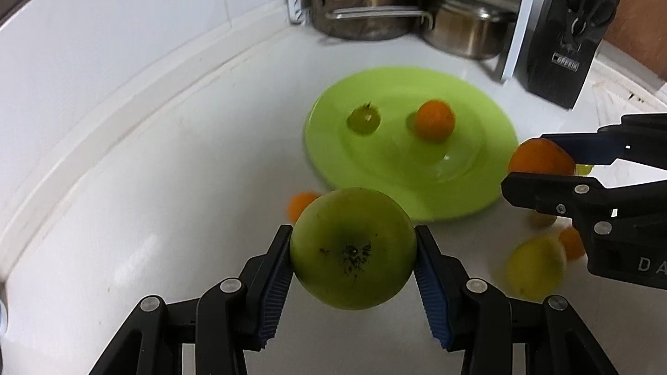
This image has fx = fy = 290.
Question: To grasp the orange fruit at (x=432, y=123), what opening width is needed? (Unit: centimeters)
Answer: 4.1 centimeters

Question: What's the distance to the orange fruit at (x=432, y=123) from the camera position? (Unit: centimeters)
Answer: 26.4 centimeters

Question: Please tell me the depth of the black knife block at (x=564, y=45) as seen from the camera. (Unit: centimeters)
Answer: 28.9 centimeters

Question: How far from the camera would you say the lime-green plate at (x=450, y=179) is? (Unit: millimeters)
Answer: 252 millimeters

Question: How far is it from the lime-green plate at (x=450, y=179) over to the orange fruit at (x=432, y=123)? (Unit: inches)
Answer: 2.2 inches

